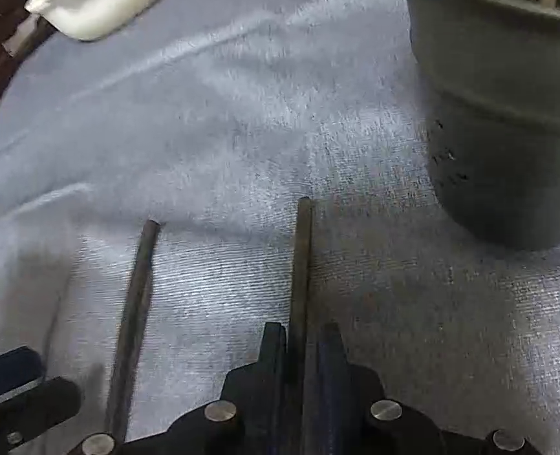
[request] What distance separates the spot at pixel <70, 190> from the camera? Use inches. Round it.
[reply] 10
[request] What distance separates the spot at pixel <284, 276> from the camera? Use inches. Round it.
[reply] 6
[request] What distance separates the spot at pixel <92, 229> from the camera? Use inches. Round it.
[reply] 8
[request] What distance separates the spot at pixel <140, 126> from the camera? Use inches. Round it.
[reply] 10
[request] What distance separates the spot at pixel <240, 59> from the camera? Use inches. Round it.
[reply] 9
